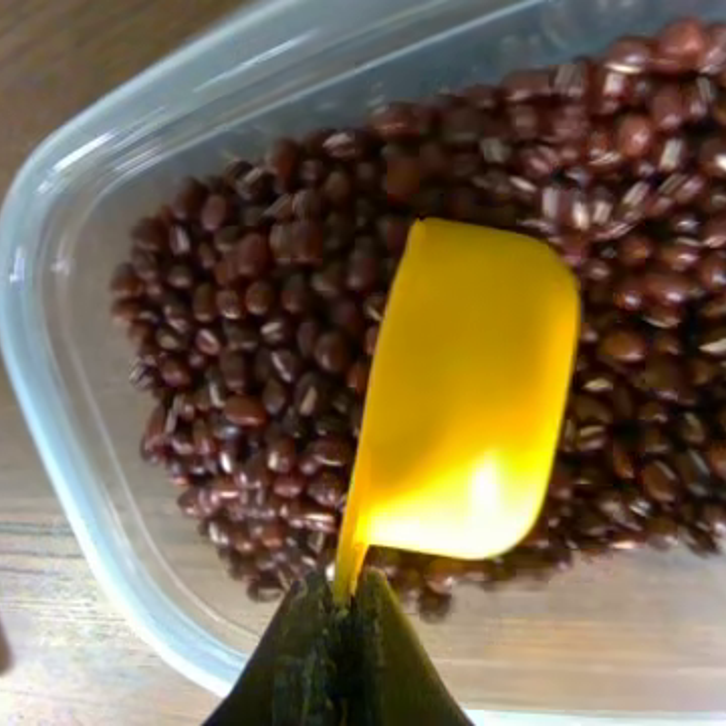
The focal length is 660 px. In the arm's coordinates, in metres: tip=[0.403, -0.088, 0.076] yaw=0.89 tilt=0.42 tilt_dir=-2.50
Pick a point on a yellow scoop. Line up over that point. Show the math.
Yellow scoop: at (468, 382)
Going straight down, the gripper lands at: (482, 397)
Offset right in the image: about 0.010 m, ignoring height (the point only appears left of the landing spot because of the viewpoint)
Offset up in the image: about 0.027 m
Image right, in the arm's axes = (cos(yaw), sin(yaw)) = (cos(0.89), sin(0.89)) = (0.629, 0.777)
Image up, in the arm's axes = (-sin(yaw), cos(yaw)) = (-0.777, 0.629)
Move = offset right * image right + offset up * image up = 0.010 * (0.629, 0.777) + 0.027 * (-0.777, 0.629) = (-0.015, 0.025) m
Target = tip + move = (0.403, -0.088) + (-0.015, 0.025) = (0.388, -0.063) m
Distance to move = sqrt((-0.015)^2 + 0.025^2) = 0.029 m
Lined up already (within 0.02 m)? 0.029 >= 0.02, so no
